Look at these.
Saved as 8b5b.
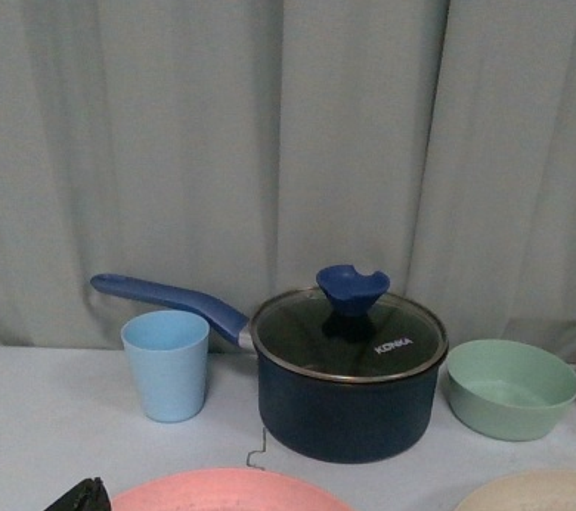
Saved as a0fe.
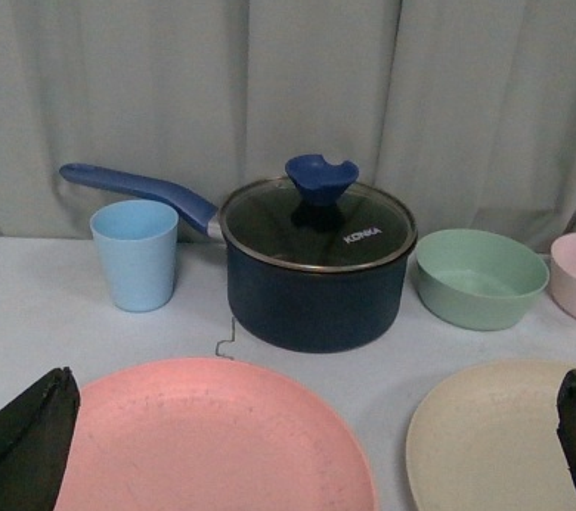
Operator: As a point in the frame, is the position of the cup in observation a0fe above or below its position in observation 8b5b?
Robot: Above
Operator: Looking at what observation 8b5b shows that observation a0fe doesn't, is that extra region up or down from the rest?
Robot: Up
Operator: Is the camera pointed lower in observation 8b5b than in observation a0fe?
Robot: No
